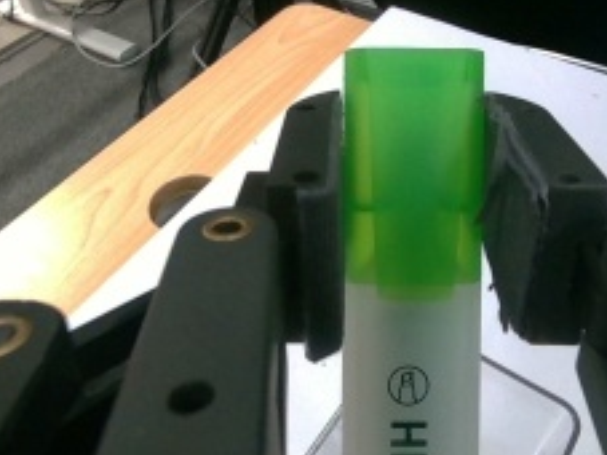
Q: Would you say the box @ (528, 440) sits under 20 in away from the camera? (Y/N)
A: Y
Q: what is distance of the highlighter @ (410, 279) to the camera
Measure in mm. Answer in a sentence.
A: From the viewpoint of this photo, the highlighter @ (410, 279) is 95 mm away.
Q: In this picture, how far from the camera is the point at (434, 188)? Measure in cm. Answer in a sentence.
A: Relative to the camera, the point at (434, 188) sits at a depth of 9.5 cm.
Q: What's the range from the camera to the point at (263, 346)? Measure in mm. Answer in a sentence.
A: The point at (263, 346) is at a depth of 60 mm.
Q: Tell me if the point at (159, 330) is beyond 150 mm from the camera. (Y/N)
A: N
